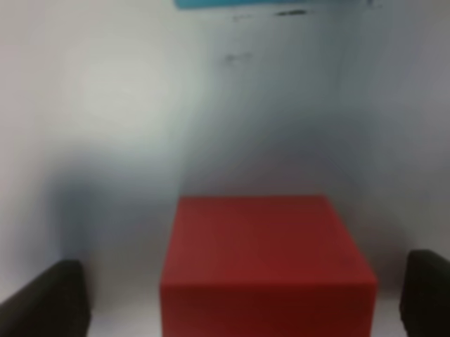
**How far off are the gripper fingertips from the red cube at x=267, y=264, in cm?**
~3.5cm

